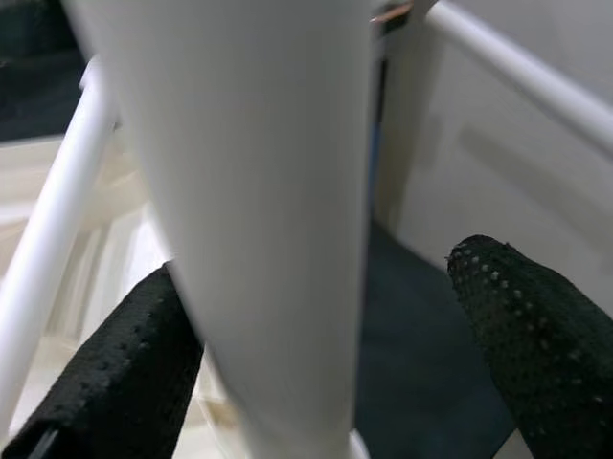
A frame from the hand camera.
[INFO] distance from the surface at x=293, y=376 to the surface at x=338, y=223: 3.4 cm
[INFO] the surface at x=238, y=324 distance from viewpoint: 6.9 cm
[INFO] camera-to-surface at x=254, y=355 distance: 7.4 cm
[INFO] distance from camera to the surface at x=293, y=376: 7.9 cm
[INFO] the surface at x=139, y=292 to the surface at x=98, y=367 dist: 1.8 cm
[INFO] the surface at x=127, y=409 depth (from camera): 6.1 cm
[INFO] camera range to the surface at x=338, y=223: 6.6 cm
